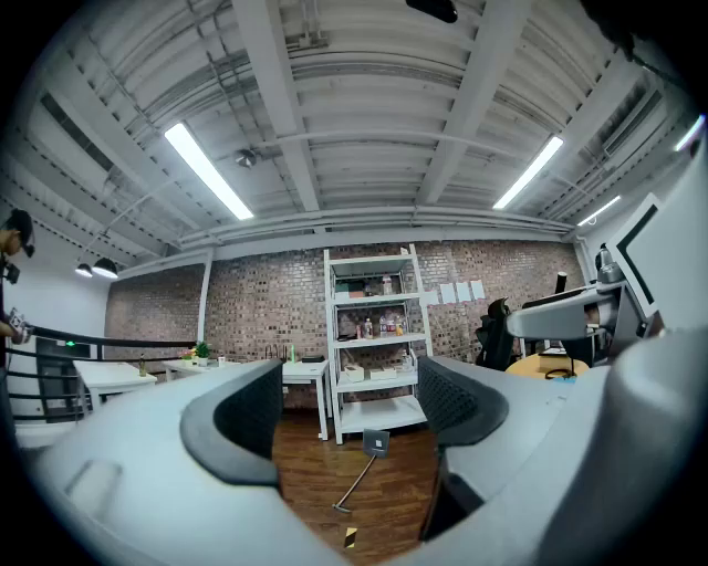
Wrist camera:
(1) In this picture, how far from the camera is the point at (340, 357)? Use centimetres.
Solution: Around 205.6 cm.
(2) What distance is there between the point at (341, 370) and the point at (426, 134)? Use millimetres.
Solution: It comes to 2615 mm.
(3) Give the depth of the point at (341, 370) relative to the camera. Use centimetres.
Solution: Looks like 199.7 cm.
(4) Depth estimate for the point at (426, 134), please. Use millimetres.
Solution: 988 mm, roughly.
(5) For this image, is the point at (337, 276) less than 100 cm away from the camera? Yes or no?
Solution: No
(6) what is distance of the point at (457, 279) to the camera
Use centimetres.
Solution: Approximately 235.8 cm.
